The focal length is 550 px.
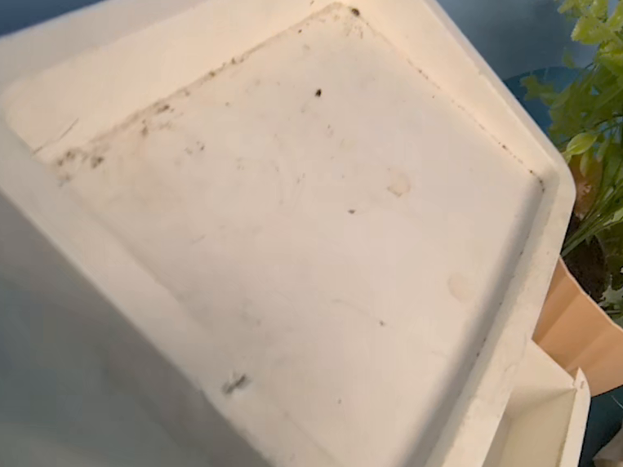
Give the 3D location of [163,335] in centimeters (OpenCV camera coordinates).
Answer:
(-4.0, 2.7, 14.9)

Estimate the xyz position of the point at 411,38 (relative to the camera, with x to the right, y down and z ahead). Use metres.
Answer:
(0.059, -0.104, 0.326)

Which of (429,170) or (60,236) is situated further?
(429,170)

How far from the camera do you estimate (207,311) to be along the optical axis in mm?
185

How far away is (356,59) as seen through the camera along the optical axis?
0.308 metres

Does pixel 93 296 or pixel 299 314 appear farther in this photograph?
pixel 299 314

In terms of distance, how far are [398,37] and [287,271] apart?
178 mm

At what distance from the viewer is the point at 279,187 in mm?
232

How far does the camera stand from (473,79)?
32.3 centimetres

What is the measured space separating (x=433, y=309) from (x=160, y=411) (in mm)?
120

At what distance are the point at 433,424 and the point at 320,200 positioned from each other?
9.8cm

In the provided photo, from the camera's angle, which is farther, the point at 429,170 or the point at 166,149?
the point at 429,170

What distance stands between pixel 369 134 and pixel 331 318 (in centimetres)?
10.6

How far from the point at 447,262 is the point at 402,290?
34 mm

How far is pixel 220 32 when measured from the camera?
0.789ft

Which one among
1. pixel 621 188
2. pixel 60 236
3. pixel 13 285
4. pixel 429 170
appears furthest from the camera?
pixel 621 188

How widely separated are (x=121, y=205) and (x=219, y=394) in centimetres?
7.7

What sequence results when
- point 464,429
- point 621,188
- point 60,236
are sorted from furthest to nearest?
point 621,188 > point 464,429 > point 60,236

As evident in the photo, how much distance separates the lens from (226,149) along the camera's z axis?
9.06 inches

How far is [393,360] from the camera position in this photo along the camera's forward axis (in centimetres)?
20.9

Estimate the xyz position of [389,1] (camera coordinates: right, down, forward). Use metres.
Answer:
(0.045, -0.122, 0.322)

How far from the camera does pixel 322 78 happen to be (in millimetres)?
285

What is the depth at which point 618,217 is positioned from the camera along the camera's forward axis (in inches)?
17.57
